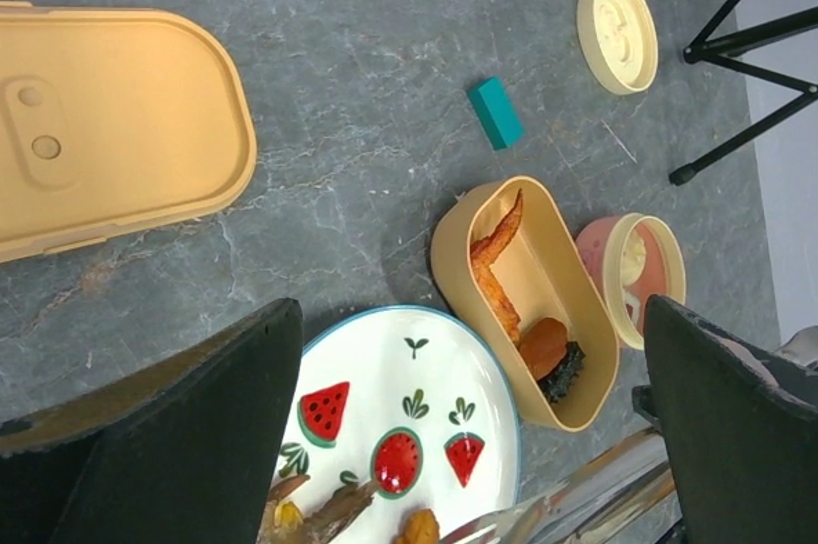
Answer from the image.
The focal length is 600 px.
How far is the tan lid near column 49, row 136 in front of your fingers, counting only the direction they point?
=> 111mm
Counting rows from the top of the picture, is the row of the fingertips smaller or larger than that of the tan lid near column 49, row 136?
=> larger
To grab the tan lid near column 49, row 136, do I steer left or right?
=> left
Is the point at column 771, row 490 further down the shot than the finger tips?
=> yes
